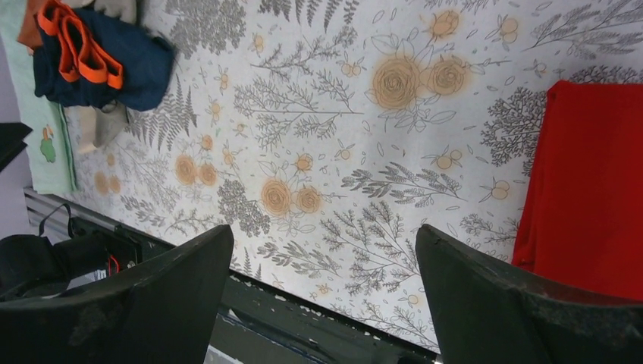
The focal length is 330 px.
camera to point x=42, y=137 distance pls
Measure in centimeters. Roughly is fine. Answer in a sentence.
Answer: The camera is 58 cm from point x=42, y=137.
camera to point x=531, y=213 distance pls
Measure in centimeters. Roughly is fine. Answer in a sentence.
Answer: The camera is 24 cm from point x=531, y=213.
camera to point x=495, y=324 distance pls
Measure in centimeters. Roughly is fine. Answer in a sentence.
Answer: The camera is 8 cm from point x=495, y=324.
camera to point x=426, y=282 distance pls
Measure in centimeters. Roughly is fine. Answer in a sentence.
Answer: The camera is 13 cm from point x=426, y=282.
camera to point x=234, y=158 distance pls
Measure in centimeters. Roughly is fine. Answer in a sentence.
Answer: The camera is 38 cm from point x=234, y=158.
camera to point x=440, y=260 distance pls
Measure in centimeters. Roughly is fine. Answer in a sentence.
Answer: The camera is 12 cm from point x=440, y=260.
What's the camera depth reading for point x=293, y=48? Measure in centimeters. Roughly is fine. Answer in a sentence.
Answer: Its depth is about 32 cm.
